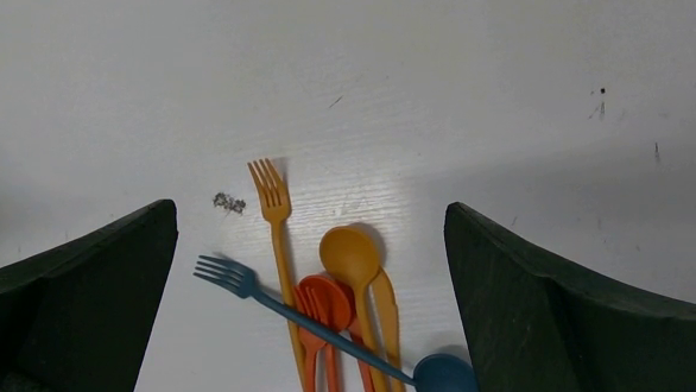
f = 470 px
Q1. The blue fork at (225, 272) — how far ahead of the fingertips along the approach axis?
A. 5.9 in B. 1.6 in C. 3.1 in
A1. C.

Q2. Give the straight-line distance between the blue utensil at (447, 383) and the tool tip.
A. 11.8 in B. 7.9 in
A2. B.

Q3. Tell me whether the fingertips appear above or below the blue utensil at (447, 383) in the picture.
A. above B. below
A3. A.

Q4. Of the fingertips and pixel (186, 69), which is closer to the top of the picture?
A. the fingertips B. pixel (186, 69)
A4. B.

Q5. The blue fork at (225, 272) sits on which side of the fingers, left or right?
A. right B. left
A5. B.

